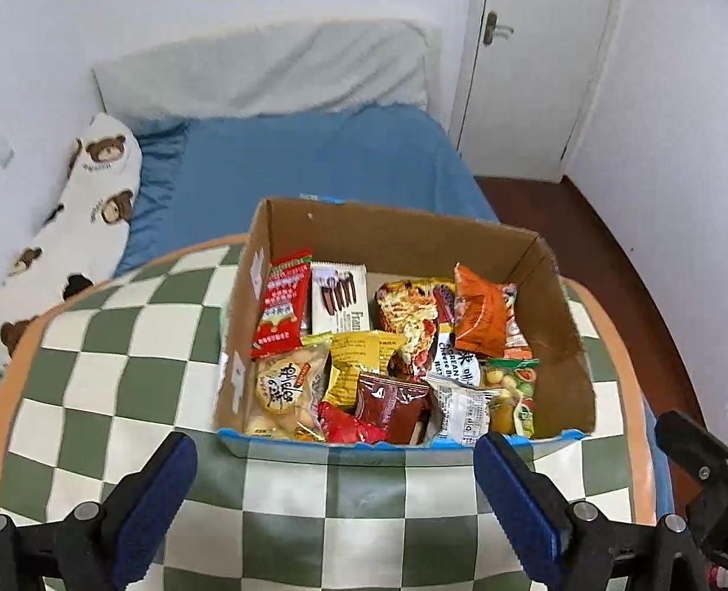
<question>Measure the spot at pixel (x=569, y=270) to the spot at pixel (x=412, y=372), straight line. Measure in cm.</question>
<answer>159.4 cm</answer>
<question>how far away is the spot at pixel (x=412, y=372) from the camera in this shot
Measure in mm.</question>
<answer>334 mm</answer>
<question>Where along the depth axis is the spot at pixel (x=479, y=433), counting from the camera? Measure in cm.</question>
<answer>30.1 cm</answer>
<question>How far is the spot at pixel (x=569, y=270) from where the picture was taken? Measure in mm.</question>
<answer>1590 mm</answer>
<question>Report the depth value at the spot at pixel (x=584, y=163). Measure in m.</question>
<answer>1.806 m</answer>
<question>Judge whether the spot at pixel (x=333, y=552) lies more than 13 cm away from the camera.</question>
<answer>Yes</answer>
